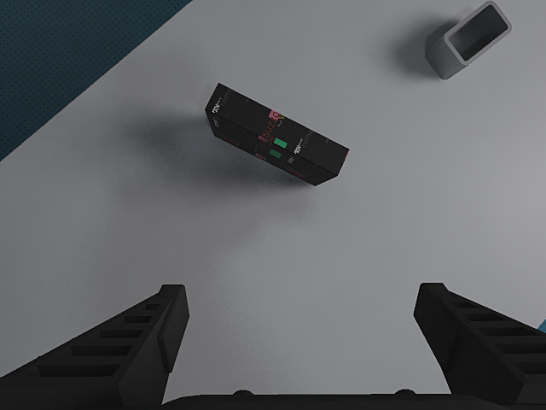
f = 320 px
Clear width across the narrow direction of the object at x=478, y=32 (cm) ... 3.1
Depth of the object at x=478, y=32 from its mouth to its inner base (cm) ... 3.0
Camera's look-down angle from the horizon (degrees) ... 84
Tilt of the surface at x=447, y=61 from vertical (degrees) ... 0
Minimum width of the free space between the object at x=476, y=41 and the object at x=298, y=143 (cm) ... 16.4
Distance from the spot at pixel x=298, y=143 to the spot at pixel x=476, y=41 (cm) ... 26.6
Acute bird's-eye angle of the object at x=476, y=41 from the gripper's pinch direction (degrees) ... 38
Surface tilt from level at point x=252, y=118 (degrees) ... 0
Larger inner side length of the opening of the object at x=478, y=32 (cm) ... 6.1
